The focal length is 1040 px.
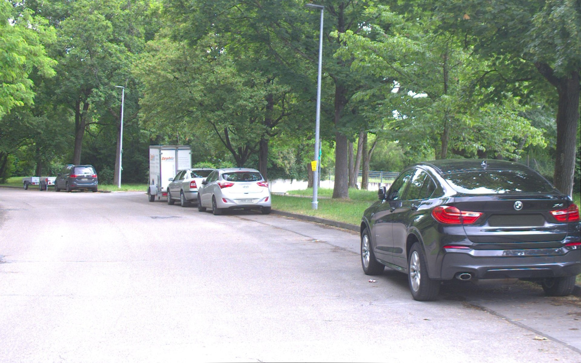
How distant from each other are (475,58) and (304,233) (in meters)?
5.64

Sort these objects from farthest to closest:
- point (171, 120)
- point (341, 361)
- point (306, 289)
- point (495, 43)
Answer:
point (171, 120)
point (495, 43)
point (306, 289)
point (341, 361)

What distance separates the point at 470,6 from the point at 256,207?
17457 millimetres

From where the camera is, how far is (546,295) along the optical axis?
12577 mm

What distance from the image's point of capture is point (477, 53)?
71.5ft

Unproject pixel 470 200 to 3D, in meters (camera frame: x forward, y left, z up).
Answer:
(11.22, -1.97, -0.24)

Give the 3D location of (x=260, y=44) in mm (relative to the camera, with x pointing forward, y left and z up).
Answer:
(36021, 955, 4623)

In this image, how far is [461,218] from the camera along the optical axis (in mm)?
11279

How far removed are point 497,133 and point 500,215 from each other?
1362cm

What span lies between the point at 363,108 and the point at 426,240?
18.9 meters

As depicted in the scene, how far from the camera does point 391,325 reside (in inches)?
401

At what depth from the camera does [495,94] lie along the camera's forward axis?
70.8 feet

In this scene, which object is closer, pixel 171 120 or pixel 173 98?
pixel 173 98

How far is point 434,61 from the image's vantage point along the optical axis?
23.8 meters

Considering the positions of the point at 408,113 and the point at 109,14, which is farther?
the point at 109,14

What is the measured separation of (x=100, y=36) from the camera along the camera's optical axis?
199 ft

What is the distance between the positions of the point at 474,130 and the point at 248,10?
44.3 ft

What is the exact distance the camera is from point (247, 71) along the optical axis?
39049mm

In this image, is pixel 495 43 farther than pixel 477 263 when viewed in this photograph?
Yes

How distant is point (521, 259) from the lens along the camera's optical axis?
1119cm

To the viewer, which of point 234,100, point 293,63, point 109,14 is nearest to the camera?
point 293,63

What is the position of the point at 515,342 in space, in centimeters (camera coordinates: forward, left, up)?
(919, -201, -145)

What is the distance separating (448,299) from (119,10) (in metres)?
51.8
